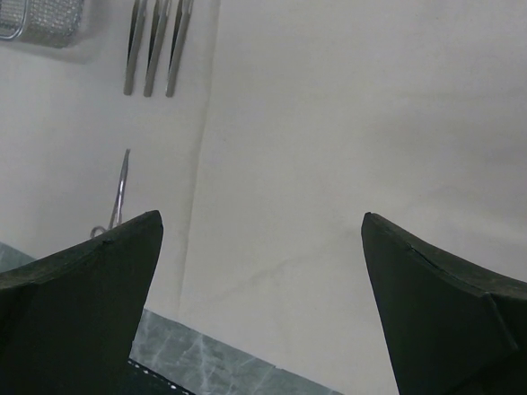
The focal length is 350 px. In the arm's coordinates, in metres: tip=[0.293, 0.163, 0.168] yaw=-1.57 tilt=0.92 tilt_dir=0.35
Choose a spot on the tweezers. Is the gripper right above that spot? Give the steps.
Tweezers: at (141, 0)
Spot straight below the gripper: (347, 194)
Gap right in the picture ≈ -0.212 m
Gap up in the picture ≈ 0.195 m
Picture right, in the arm's axes = (cos(yaw), sin(yaw)) = (cos(-1.57), sin(-1.57)) = (0.001, -1.000)
Picture up, in the arm's axes = (-sin(yaw), cos(yaw)) = (1.000, 0.001)
Move = gap right × picture right + gap up × picture up = -0.212 × (0.001, -1.000) + 0.195 × (1.000, 0.001) = (0.195, 0.212) m
Target = tip + move = (0.293, 0.163) + (0.195, 0.212) = (0.488, 0.375) m
Length of the move = √(0.195² + 0.212²) = 0.288 m
Lined up (within 0.02 m)? 0.288 ≥ 0.02, so no
